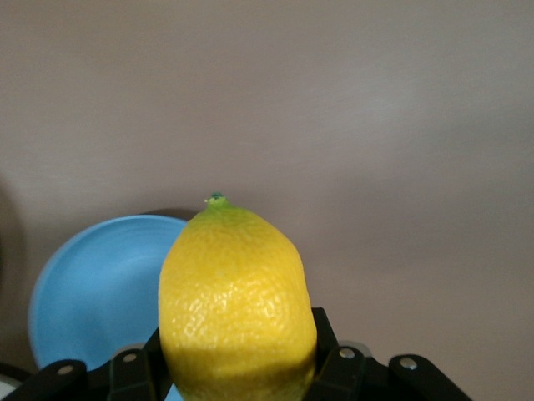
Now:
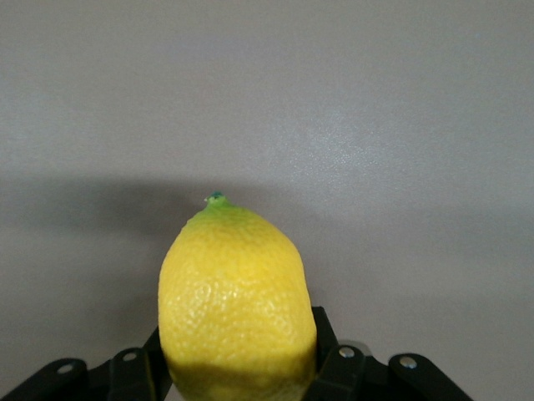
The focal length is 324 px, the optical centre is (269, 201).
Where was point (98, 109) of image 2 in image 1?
[419, 134]
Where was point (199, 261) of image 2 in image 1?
moved
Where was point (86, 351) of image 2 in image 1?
[444, 277]
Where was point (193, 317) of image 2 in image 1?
moved
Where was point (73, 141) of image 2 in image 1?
[410, 157]
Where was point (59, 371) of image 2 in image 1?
on the gripper
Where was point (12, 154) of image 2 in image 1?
[378, 176]
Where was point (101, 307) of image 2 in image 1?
[447, 249]
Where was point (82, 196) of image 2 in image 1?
[422, 188]
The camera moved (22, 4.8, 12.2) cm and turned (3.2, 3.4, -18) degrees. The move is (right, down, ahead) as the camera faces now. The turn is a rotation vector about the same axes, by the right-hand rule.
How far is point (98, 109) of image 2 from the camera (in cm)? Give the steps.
Same point in image 1: (419, 134)
Lens distortion: small
Corrected for the turn = (419, 134) rotated by (-3.2, -3.4, 18) degrees = (406, 199)
Parallax in x = 406 - 98 = 308 px
Pixels from centre = 406 - 269 = 137 px
Depth = (focal length * move right - pixels from centre * move ahead) / parallax = (324 * 22 - 137 * 12.2) / 308 = (7128 - 1671.4) / 308 = 5456.6 / 308 = 17.7 cm
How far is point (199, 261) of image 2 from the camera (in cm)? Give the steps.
Same point in image 1: it moved, so can't triangulate
Estimated depth ≈ 11.3 cm
